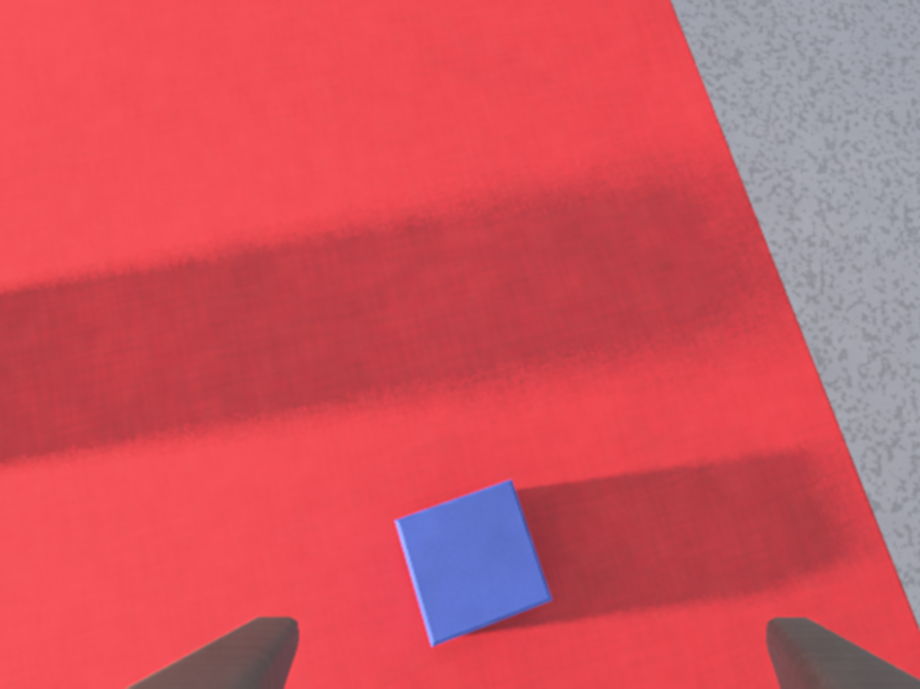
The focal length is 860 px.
Input: closer to the fingers: the spot at (673, 619) or the block
Output: The closer one is the block.
Input: Advance the TCP 0.1 m along its approach direction: would it remain short of the spot at (107, 540)?
Output: Yep.
Input: camera to the spot at (223, 567) distance pls
Output: Approximately 0.315 m.
Input: How far should you strafe to line up with the spot at (223, 567)?
Output: For the spot at (223, 567): 0.114 m to the left.
Input: The gripper needs to line up with the spot at (107, 540); what side-to-side move does that take?
Output: 0.156 m to the left, approximately.
